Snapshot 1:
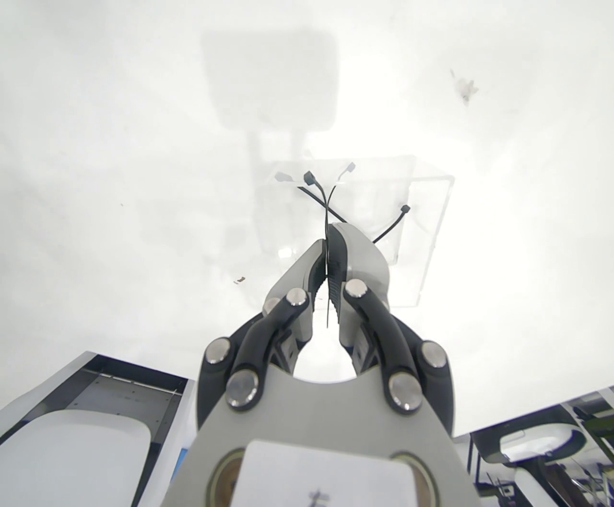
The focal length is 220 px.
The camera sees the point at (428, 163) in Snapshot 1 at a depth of 13.8 centimeters.
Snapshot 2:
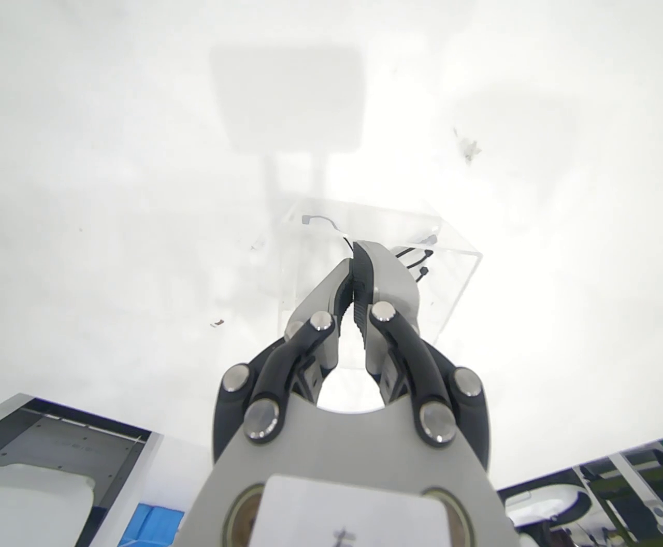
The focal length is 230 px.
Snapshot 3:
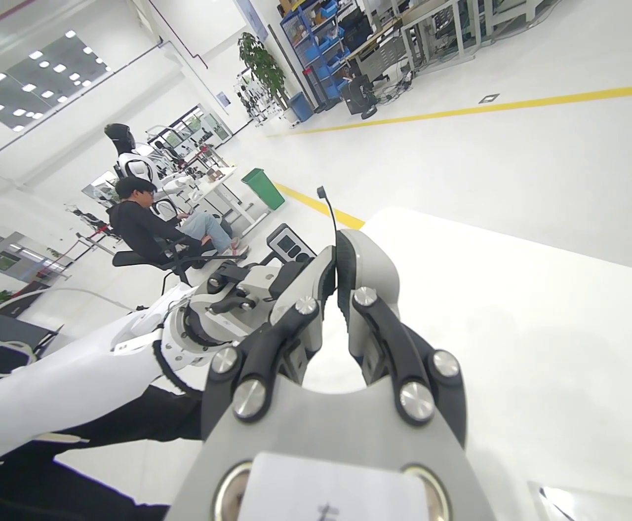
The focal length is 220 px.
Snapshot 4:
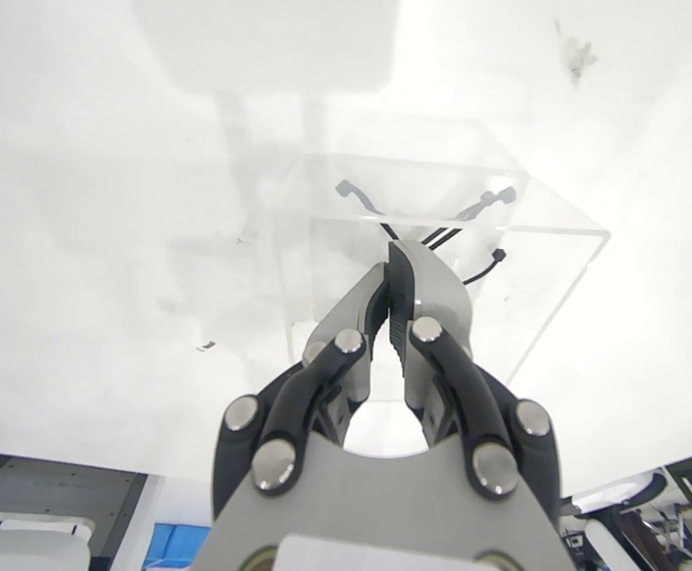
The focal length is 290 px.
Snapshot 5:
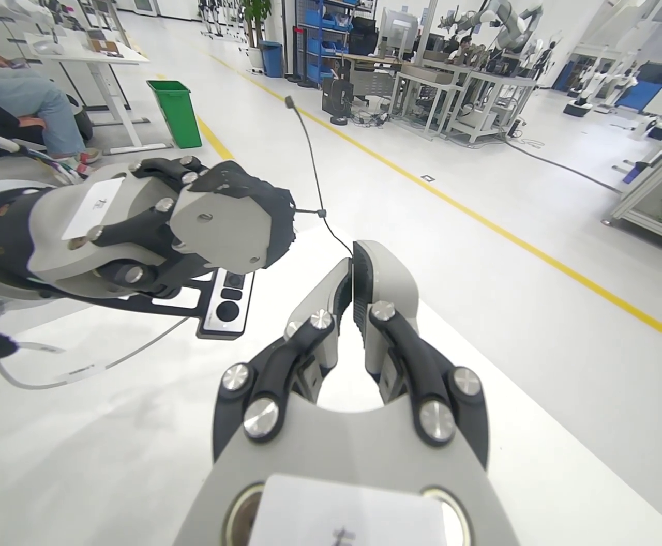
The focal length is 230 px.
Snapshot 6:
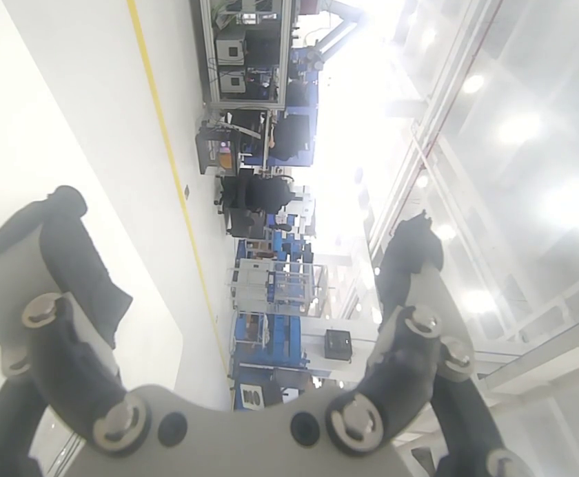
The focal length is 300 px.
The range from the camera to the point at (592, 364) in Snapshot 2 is 21.8 centimeters.
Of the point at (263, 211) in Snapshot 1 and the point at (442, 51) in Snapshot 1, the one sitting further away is the point at (263, 211) in Snapshot 1.
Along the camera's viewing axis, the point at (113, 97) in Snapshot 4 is 9.4 centimeters out.
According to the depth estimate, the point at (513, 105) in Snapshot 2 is 11.4 centimeters from the camera.
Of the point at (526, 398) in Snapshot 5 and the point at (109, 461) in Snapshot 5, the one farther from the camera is the point at (526, 398) in Snapshot 5.
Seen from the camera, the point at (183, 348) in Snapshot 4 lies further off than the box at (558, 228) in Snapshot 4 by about 6.2 centimeters.
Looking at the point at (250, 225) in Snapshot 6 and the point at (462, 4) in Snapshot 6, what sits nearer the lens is the point at (250, 225) in Snapshot 6.
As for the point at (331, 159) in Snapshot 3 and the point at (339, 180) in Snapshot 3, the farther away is the point at (331, 159) in Snapshot 3.
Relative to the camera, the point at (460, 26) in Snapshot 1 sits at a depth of 10.3 centimeters.
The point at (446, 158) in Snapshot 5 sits 290.9 centimeters from the camera.
